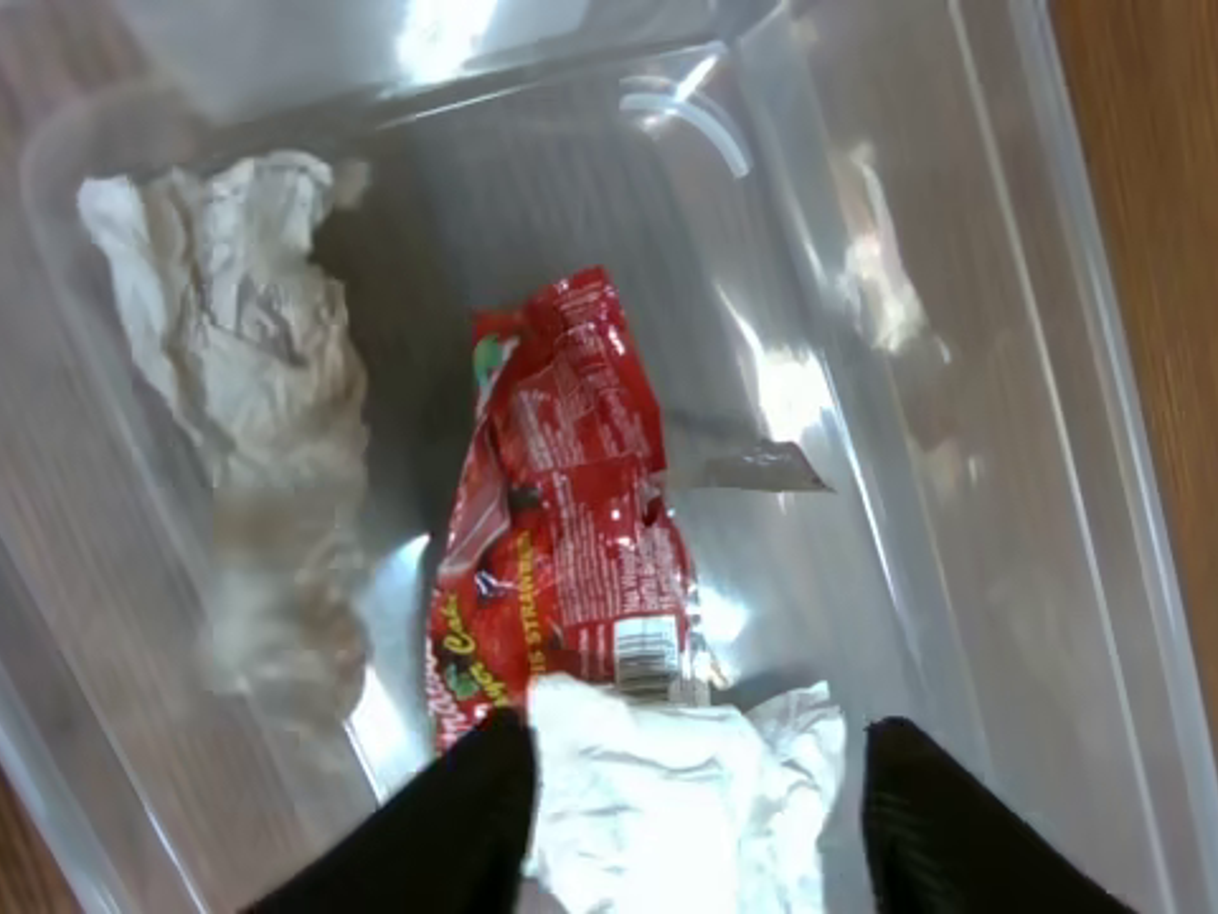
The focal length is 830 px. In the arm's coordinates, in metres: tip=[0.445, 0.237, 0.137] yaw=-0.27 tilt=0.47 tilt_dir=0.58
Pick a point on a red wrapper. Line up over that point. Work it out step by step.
Red wrapper: at (564, 509)
Going straight down, the gripper lands at: (551, 547)
Offset right in the picture ≈ 0.002 m
Offset up in the picture ≈ 0.010 m
Picture right, in the arm's axes = (cos(yaw), sin(yaw)) = (cos(-0.27), sin(-0.27)) = (0.964, -0.267)
Picture up, in the arm's axes = (-sin(yaw), cos(yaw)) = (0.267, 0.964)
Move = offset right × picture right + offset up × picture up = 0.002 × (0.964, -0.267) + 0.010 × (0.267, 0.964) = (0.005, 0.009) m
New position = tip + move = (0.445, 0.237) + (0.005, 0.009) = (0.450, 0.246) m
Length of the move = √(0.005² + 0.009²) = 0.010 m
Already lined up (within 0.02 m)? 0.010 < 0.02, so yes
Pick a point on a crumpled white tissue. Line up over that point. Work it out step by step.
Crumpled white tissue: at (678, 778)
Going straight down, the gripper lands at: (551, 547)
Offset right in the picture ≈ 0.028 m
Offset up in the picture ≈ -0.057 m
Picture right, in the arm's axes = (cos(yaw), sin(yaw)) = (cos(-0.27), sin(-0.27)) = (0.964, -0.267)
Picture up, in the arm's axes = (-sin(yaw), cos(yaw)) = (0.267, 0.964)
Move = offset right × picture right + offset up × picture up = 0.028 × (0.964, -0.267) + (-0.057) × (0.267, 0.964) = (0.012, -0.062) m
New position = tip + move = (0.445, 0.237) + (0.012, -0.062) = (0.457, 0.175) m
Length of the move = √(0.012² + (-0.062)²) = 0.063 m
Already lined up (within 0.02 m)? 0.063 ≥ 0.02, so no
